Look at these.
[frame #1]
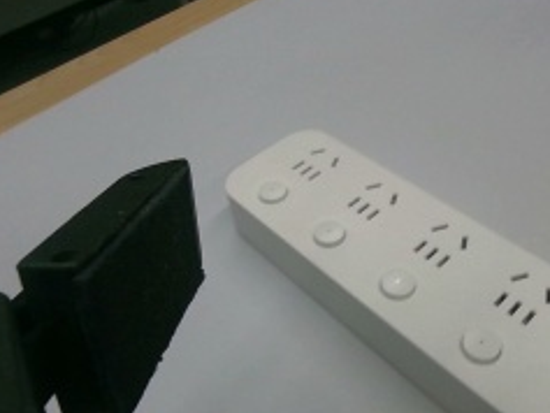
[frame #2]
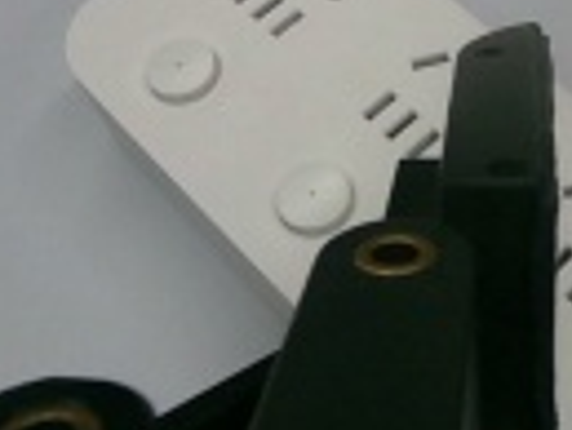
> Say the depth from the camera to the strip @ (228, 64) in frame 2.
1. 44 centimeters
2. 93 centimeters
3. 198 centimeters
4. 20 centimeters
4.
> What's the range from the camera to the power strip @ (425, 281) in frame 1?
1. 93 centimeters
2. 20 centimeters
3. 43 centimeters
2.
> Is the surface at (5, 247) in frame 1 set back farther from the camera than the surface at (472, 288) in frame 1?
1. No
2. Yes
2.
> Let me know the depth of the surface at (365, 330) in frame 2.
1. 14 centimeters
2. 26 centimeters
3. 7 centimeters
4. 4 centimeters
3.
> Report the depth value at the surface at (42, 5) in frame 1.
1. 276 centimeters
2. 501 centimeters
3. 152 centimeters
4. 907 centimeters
3.
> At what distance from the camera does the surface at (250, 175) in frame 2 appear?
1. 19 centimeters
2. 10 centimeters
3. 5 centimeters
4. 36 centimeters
1.
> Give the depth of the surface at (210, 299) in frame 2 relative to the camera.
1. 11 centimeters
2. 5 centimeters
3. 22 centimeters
3.
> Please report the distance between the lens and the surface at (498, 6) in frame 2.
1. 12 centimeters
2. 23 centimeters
2.
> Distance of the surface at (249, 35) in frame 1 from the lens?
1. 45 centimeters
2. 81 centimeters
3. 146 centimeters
1.
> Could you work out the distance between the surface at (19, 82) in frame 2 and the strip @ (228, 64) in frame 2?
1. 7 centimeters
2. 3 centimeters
1.
